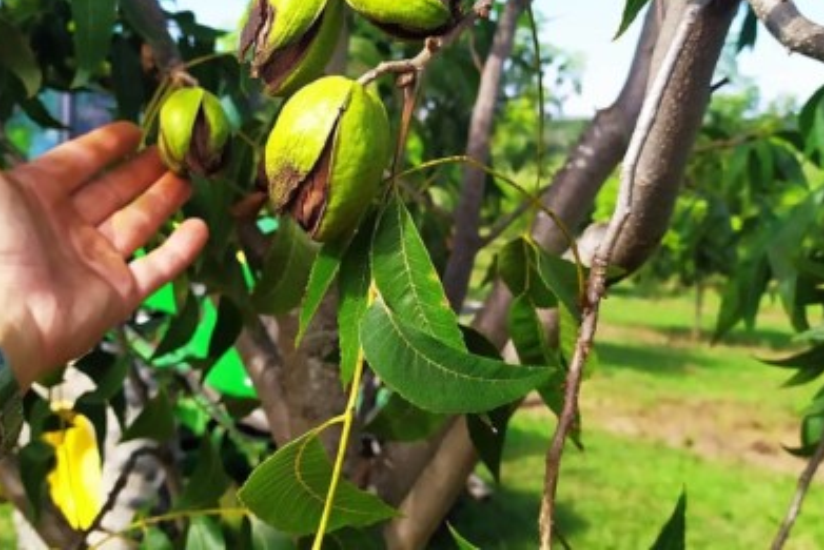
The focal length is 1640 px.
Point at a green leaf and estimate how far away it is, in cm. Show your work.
Location: (439, 367)
Edge pixels: (361, 338), (521, 397)
Apparent size = sqrt((521 - 361)**2 + (397 - 338)**2) = 171 px
True size ~ 5.0 cm
Distance = focal length * true size / apparent size = 1640 * 5.0 / 171 = 48.0 cm
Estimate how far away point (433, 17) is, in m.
0.519
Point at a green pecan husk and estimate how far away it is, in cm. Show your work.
Location: (327, 156)
Edge pixels: (312, 237), (344, 79)
Apparent size = sqrt((344 - 312)**2 + (237 - 79)**2) = 161 px
True size ~ 5.0 cm
Distance = focal length * true size / apparent size = 1640 * 5.0 / 161 = 50.9 cm
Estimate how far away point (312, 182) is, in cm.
51.4
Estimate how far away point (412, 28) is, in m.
0.523
